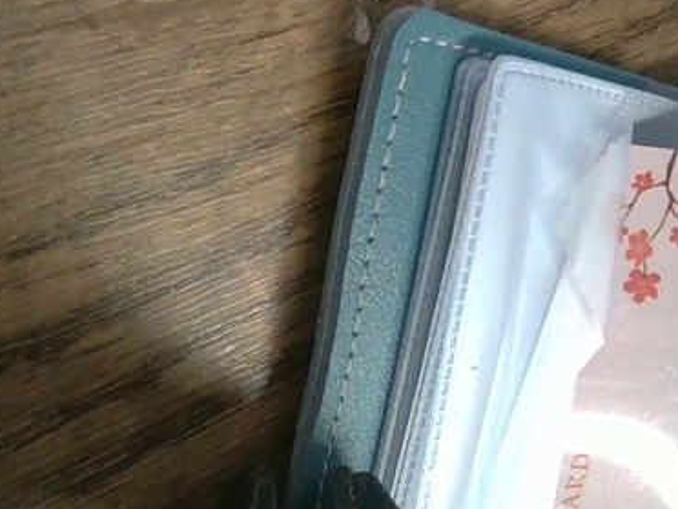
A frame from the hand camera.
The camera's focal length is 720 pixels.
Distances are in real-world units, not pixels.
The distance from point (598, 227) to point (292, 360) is 5 cm.
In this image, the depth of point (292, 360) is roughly 9 cm.
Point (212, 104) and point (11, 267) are 3 cm apart.
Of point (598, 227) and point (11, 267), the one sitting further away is point (598, 227).
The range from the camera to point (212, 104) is 8 cm.
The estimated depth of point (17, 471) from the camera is 7 cm.
